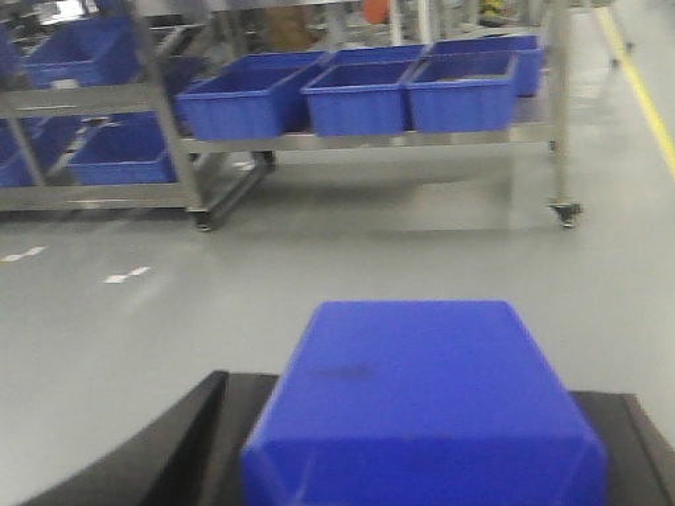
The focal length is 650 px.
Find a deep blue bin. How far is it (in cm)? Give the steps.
Pixel: (424, 463)
Opposite edges: (243, 467), (604, 467)
Size in pixels = 604 - 243 = 361 px
Physical size ≈ 4.2 cm
Depth = focal length · physical size / size in pixels = 650 · 4.2 / 361 = 7.6 cm
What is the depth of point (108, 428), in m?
1.70
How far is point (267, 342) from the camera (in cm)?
195.9
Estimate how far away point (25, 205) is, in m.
2.71
